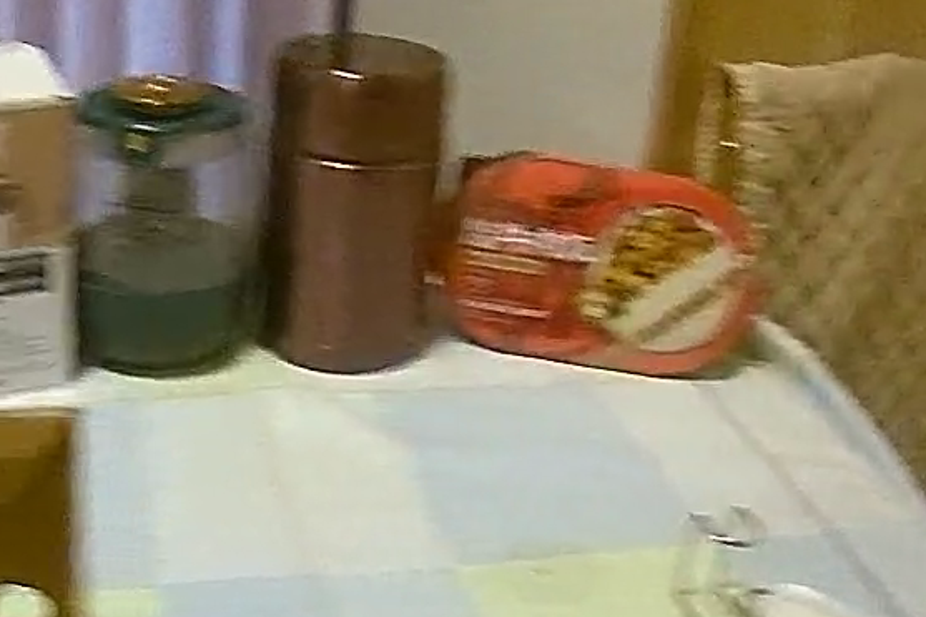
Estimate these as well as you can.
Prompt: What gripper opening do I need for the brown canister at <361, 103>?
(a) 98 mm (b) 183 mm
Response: a

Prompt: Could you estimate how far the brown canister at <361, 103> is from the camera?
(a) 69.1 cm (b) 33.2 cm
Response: a

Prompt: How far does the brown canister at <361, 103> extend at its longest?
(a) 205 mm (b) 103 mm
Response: a

